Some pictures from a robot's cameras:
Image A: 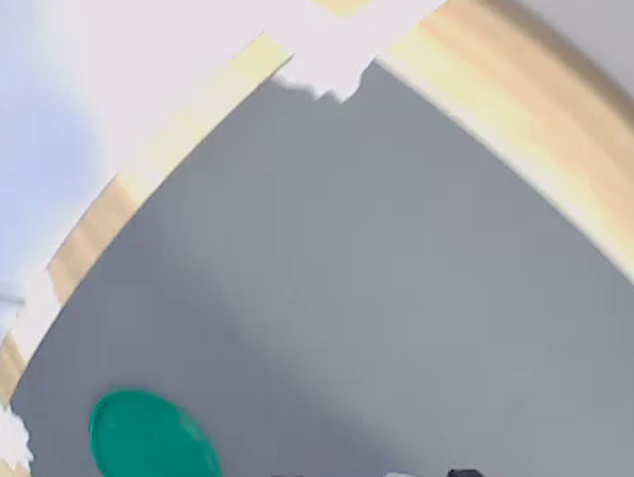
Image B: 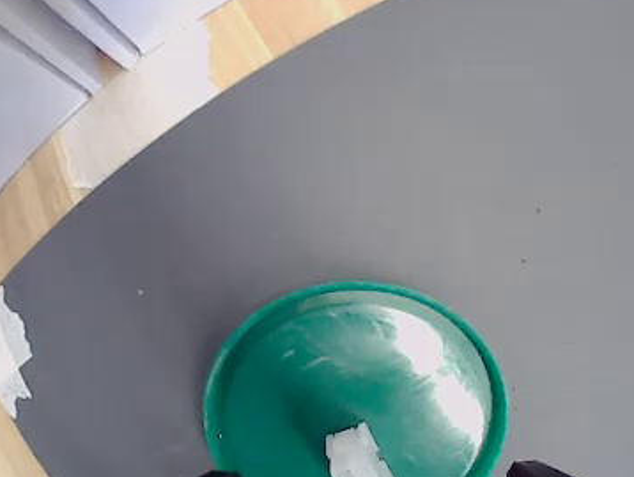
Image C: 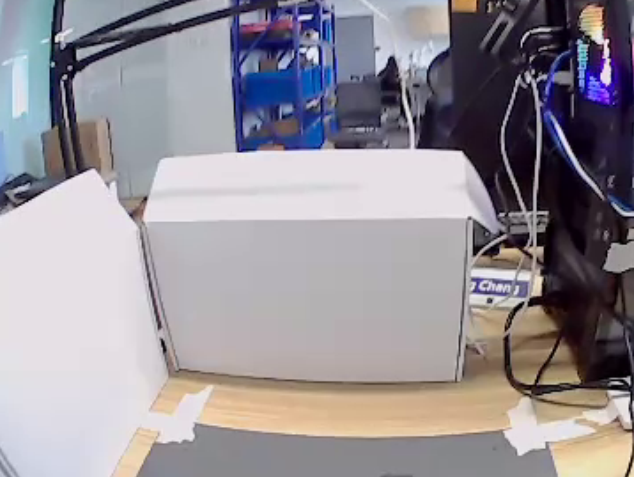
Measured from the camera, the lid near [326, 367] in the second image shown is 13.2 centimeters away.
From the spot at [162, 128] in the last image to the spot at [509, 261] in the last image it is 433.5 centimeters.
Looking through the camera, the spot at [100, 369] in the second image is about 14.0 centimeters away.
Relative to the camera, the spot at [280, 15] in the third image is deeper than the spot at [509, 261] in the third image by 346.3 centimeters.
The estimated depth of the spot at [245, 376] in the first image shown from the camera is 23.7 centimeters.
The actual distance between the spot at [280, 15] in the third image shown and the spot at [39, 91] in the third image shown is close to 262.4 centimeters.
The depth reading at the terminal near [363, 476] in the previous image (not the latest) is 12.5 centimeters.
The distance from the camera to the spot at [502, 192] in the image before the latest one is 13.4 centimeters.
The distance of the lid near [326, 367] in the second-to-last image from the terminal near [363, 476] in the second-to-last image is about 3.4 centimeters.
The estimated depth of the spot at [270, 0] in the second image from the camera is 14.1 centimeters.
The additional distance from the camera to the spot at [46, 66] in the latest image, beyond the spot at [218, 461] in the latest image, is 199.5 centimeters.
